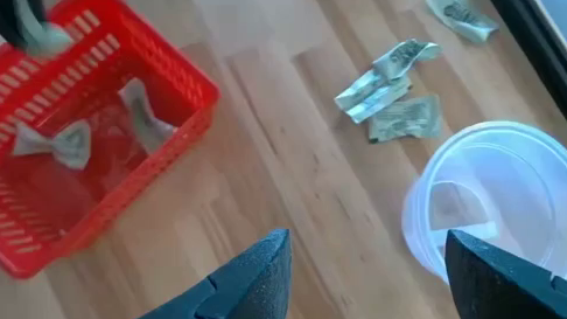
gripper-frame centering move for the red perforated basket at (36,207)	Left 0.219 metres / down 0.054 metres.
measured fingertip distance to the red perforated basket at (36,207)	0.265 metres.
